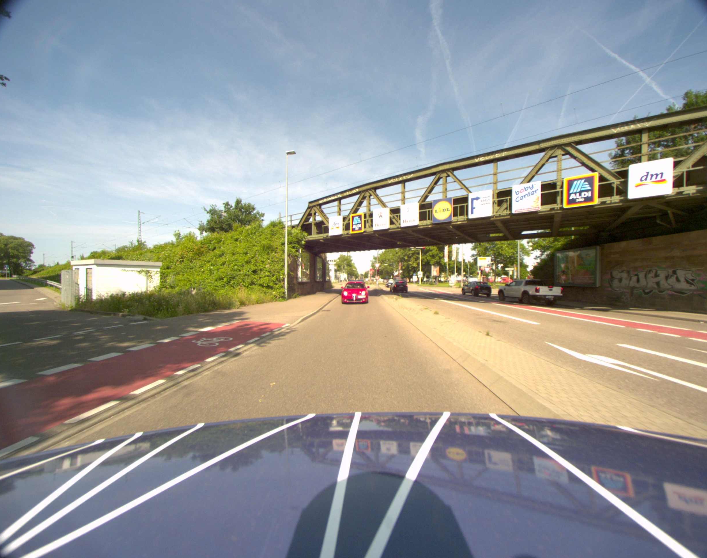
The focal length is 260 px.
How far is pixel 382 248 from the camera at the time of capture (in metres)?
29.8

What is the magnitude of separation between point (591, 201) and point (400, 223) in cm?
995

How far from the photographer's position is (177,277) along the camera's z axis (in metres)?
20.9

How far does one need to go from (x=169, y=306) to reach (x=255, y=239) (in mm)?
13192

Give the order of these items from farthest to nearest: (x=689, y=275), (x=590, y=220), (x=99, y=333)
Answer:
(x=590, y=220), (x=689, y=275), (x=99, y=333)

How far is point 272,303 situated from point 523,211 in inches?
586

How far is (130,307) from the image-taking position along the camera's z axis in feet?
33.7

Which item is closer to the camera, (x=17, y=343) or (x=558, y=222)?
(x=17, y=343)

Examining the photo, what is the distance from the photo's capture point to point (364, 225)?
21.3 meters

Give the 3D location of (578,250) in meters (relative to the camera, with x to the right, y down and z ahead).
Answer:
(16.68, -2.08, 19.11)

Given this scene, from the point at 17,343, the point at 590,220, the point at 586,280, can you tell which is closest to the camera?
the point at 17,343

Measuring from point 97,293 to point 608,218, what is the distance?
96.2 ft

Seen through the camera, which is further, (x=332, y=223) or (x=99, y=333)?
(x=332, y=223)

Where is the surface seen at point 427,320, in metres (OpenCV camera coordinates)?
(2.73, 1.51, 9.56)

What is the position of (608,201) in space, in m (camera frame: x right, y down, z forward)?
(11.81, -3.57, 11.92)

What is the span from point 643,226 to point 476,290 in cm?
1241

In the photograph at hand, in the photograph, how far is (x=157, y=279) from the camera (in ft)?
54.5

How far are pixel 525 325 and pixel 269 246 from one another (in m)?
17.0

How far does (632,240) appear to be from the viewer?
17209 millimetres

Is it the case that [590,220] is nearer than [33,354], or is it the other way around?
[33,354]

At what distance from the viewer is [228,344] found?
690 cm

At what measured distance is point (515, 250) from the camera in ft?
168

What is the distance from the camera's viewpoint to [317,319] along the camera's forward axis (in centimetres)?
1116
